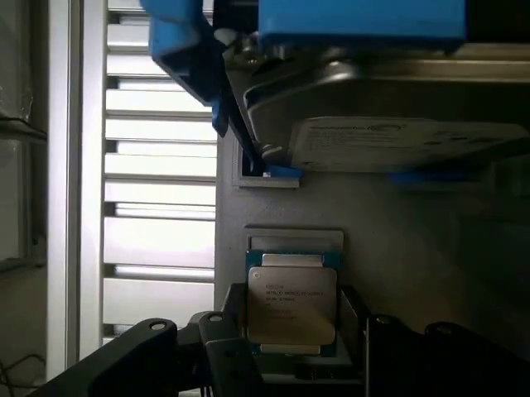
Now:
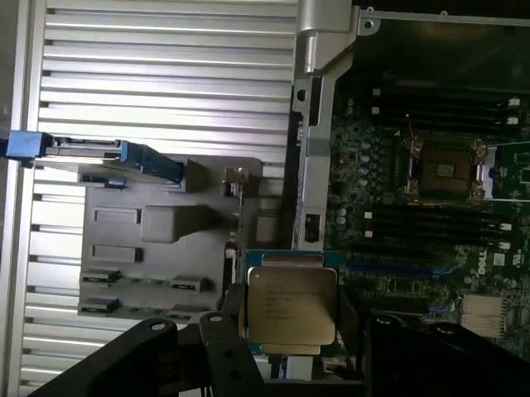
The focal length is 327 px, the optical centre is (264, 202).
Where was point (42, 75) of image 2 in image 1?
out of view
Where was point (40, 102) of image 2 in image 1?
[108, 13]
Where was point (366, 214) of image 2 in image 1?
out of view
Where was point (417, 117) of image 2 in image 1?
out of view
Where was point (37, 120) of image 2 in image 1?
[104, 51]
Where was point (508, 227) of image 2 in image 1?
out of view
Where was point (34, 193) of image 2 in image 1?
[104, 202]
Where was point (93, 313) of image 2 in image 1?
out of view
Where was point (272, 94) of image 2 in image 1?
out of view
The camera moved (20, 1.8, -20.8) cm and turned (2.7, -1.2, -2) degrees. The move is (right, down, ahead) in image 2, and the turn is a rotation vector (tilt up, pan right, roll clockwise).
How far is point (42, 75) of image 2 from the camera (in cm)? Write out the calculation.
Match in image 1: out of view, so can't triangulate
Depth ≈ 41.7 cm
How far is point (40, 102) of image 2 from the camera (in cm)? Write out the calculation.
Match in image 1: (108, 13)
Lens distortion: small
Without the rotation = (108, 13) rotated by (-2.7, 1.2, 2) degrees = (126, 30)
Shift in x = 126 - 40 = 86 px
Pixels from centre = 126 - 264 = -138 px
Depth = (focal length × move right - pixels from centre × move ahead) / shift = (327 × 20 - (-138) × (-20.8)) / 86 = (6540 - 2870.4) / 86 = 3669.6 / 86 = 42.7 cm
